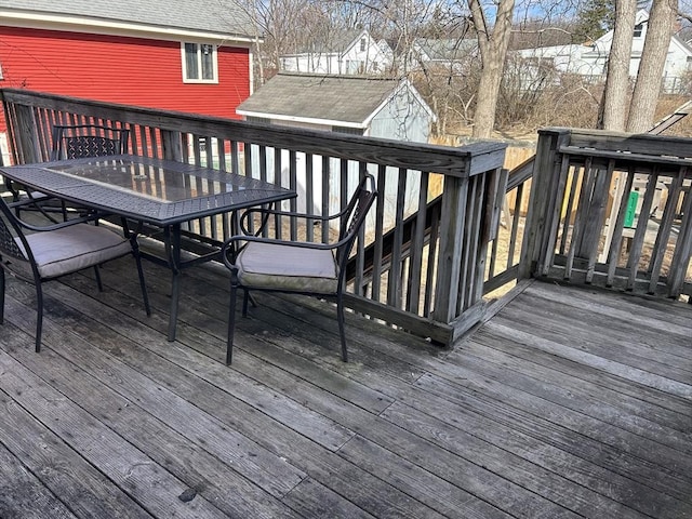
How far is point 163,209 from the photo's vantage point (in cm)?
226

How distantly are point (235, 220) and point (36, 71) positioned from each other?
1160cm

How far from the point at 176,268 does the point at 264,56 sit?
17416 mm

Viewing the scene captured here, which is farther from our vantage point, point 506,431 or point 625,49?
point 625,49

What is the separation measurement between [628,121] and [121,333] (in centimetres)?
869

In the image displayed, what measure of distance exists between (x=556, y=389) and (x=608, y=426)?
0.87ft

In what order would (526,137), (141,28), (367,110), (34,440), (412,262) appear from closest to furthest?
(34,440), (412,262), (367,110), (141,28), (526,137)

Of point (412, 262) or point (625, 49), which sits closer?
point (412, 262)

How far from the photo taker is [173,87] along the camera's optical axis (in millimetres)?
13961

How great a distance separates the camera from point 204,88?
14.6 m

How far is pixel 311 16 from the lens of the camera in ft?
58.8

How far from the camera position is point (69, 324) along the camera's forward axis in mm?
2633

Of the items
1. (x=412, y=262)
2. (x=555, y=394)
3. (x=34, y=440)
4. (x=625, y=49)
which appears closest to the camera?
(x=34, y=440)

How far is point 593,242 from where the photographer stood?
3.29 m

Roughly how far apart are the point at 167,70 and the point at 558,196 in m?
12.9

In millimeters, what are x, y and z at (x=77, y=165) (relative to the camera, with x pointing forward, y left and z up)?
(3164, 1629, 567)

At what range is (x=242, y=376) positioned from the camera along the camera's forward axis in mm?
2232

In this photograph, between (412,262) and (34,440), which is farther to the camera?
(412,262)

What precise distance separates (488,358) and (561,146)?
1.52 m

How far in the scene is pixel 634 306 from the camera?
3.09 meters

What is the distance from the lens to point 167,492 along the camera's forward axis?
162 cm

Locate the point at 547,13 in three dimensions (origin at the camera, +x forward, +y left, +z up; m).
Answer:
(11.52, -4.45, 5.43)

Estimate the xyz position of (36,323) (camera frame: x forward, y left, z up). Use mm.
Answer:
(2635, 1564, -325)
